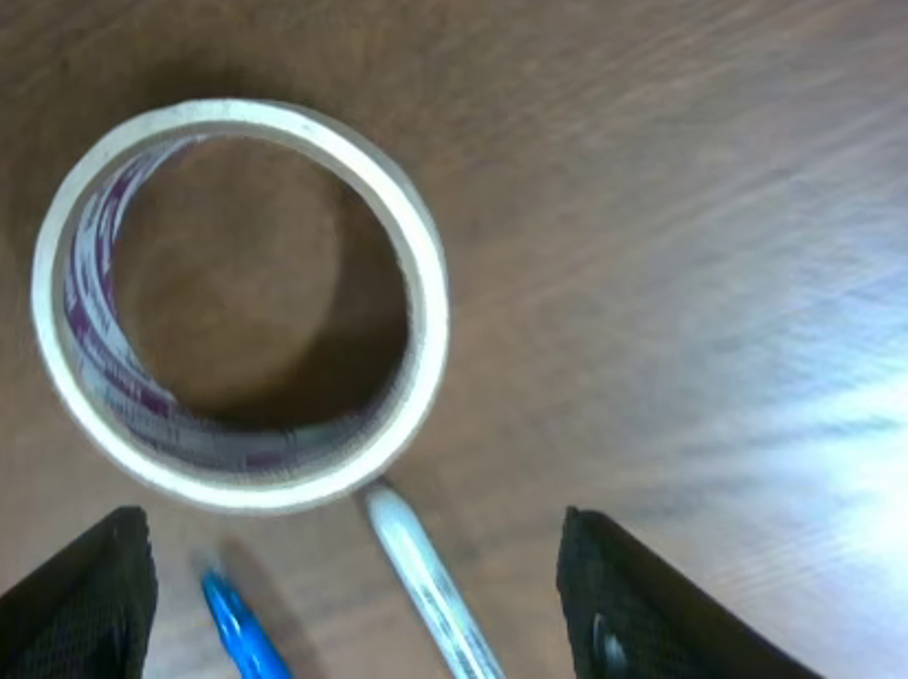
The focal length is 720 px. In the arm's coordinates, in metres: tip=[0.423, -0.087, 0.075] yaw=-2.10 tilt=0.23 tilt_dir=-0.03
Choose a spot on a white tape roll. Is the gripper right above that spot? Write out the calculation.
White tape roll: pixel (238, 471)
Spot straight below the gripper: (392, 379)
Error right in the image: about -0.036 m
Error up in the image: about -0.027 m
Image right, in the arm's axes = (cos(yaw), sin(yaw)) = (cos(-2.10), sin(-2.10)) = (-0.505, -0.863)
Image up, in the arm's axes = (-sin(yaw), cos(yaw)) = (0.863, -0.505)
Move = error right * image right + error up * image up = -0.036 * (-0.505, -0.863) + (-0.027) * (0.863, -0.505) = (-0.005, 0.045) m
Goal = tip + move = (0.423, -0.087) + (-0.005, 0.045) = (0.418, -0.042) m
Distance to move = sqrt((-0.005)^2 + 0.045^2) = 0.045 m
Lined up (within 0.02 m)? 0.045 >= 0.02, so no
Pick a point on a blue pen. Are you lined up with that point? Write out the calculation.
Blue pen: pixel (247, 644)
Spot straight below the gripper: (392, 379)
Error right in the image: about -0.039 m
Error up in the image: about -0.084 m
Image right, in the arm's axes = (cos(yaw), sin(yaw)) = (cos(-2.10), sin(-2.10)) = (-0.505, -0.863)
Image up, in the arm's axes = (-sin(yaw), cos(yaw)) = (0.863, -0.505)
Move = error right * image right + error up * image up = -0.039 * (-0.505, -0.863) + (-0.084) * (0.863, -0.505) = (-0.053, 0.076) m
Goal = tip + move = (0.423, -0.087) + (-0.053, 0.076) = (0.370, -0.011) m
Distance to move = sqrt((-0.053)^2 + 0.076^2) = 0.093 m
Lined up (within 0.02 m)? 0.093 >= 0.02, so no
